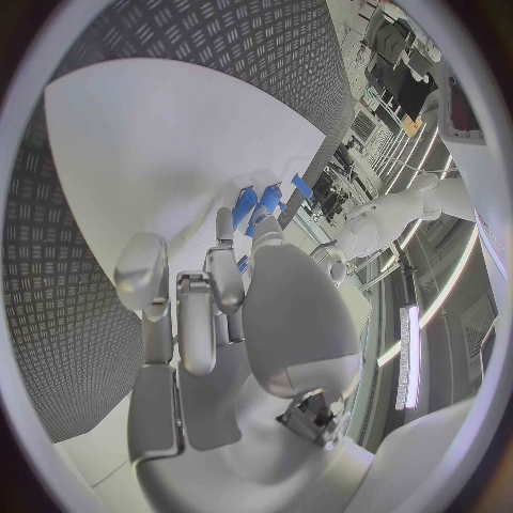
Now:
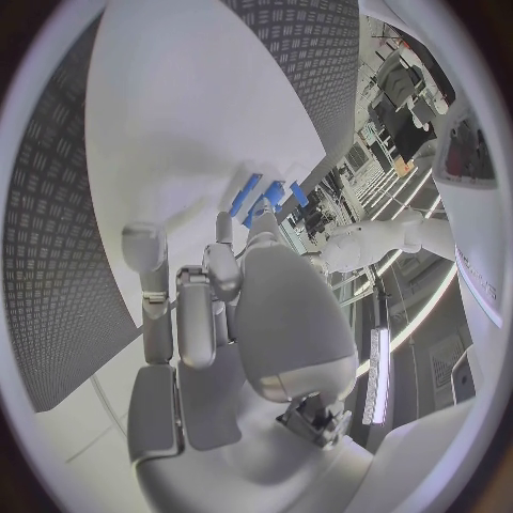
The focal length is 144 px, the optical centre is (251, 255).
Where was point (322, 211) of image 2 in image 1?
[336, 190]
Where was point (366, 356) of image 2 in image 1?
[397, 336]
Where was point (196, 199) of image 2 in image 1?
[192, 230]
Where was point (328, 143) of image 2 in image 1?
[326, 125]
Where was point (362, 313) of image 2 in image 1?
[392, 290]
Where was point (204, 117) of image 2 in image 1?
[174, 164]
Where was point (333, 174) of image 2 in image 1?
[341, 151]
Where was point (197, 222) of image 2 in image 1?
[200, 247]
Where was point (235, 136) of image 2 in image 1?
[212, 164]
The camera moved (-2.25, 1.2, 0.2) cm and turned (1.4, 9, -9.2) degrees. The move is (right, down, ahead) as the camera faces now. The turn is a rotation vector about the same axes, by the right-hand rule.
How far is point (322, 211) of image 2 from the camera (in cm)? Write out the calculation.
In image 1: (336, 190)
Lens distortion: too large to triangulate
Estimated depth ≈ 162.2 cm
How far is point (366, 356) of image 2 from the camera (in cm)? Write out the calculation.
In image 1: (397, 336)
Lens distortion: too large to triangulate
Estimated depth ≈ 158.7 cm
